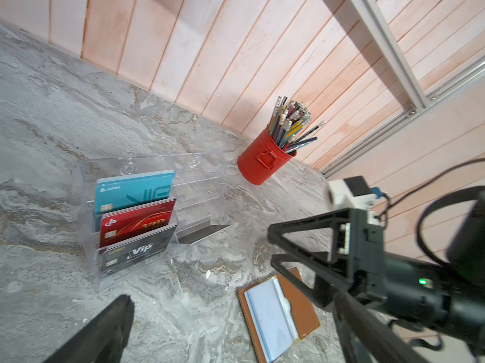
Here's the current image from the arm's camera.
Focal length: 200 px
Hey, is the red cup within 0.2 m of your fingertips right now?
No
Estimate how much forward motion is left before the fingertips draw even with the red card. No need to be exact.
0.13 m
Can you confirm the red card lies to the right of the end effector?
No
